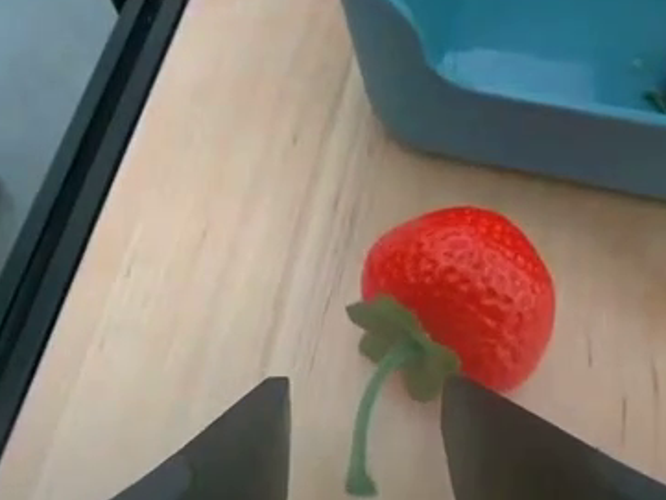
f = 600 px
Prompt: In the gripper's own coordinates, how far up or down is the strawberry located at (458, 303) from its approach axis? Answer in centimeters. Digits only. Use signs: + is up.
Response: 1.5

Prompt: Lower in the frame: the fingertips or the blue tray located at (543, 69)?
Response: the fingertips

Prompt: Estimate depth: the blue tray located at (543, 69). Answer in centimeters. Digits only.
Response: 16.5

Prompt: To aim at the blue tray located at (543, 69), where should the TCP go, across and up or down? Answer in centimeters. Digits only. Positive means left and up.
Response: (-5.1, 5.6)

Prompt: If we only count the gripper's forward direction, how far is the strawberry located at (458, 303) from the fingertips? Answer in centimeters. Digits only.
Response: 0.8

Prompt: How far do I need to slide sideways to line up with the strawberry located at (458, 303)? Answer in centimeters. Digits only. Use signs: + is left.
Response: -1.5

